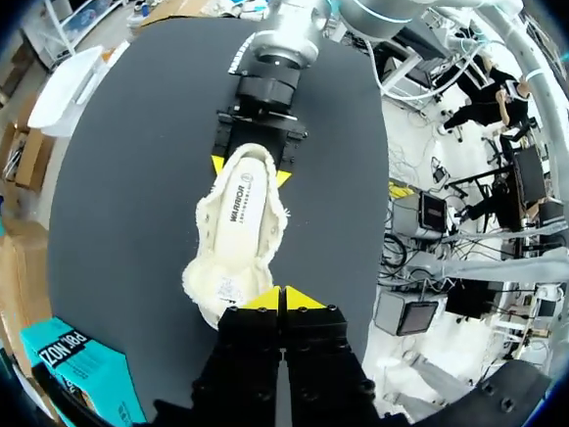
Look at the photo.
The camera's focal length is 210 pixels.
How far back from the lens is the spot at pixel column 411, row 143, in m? 1.432 m
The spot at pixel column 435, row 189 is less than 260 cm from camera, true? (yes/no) Yes
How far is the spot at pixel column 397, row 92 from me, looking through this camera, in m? 1.301 m
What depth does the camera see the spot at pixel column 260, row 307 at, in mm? 91 mm
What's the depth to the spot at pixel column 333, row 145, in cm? 35.1 cm
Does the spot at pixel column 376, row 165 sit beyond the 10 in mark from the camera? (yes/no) Yes
